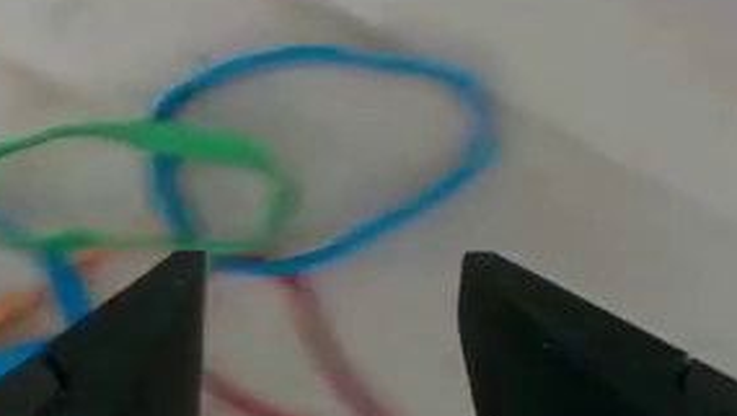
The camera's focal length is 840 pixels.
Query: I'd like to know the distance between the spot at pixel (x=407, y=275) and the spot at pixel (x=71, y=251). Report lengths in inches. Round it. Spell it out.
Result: Three inches.
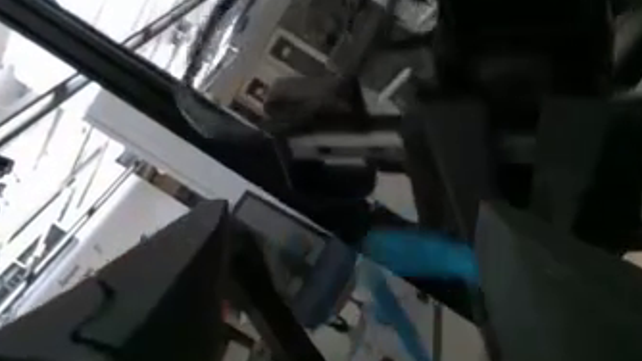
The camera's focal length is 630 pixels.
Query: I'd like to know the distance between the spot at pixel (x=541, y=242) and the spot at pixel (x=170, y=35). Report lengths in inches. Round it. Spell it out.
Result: One hundred eighty-six inches.
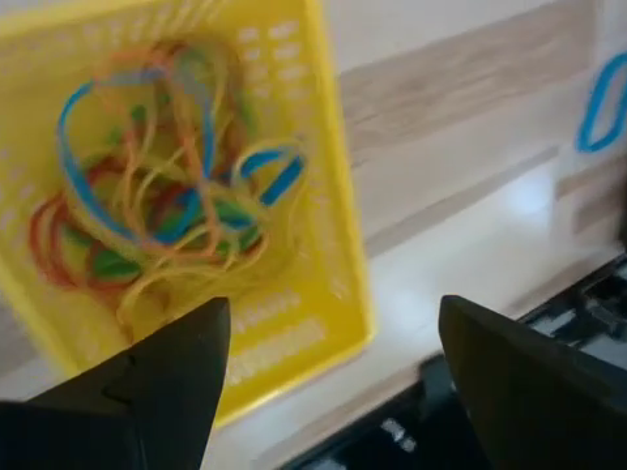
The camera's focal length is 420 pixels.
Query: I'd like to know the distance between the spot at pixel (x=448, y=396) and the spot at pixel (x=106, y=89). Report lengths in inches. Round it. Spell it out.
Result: Thirteen inches.
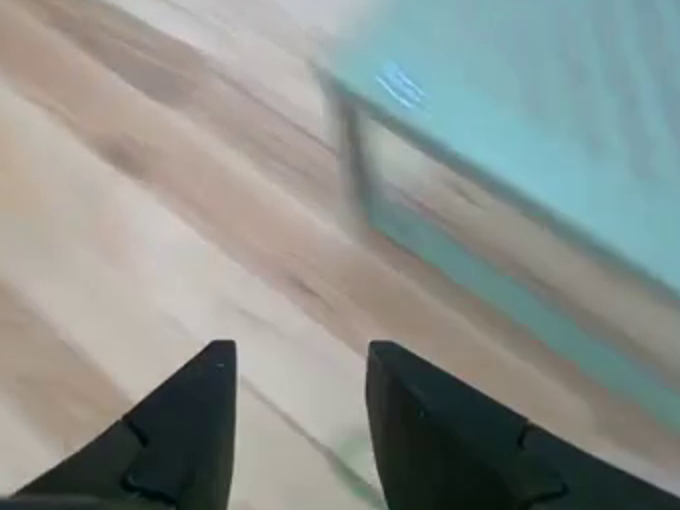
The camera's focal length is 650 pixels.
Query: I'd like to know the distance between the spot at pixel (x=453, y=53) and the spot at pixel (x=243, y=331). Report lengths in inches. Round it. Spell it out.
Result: Seven inches.
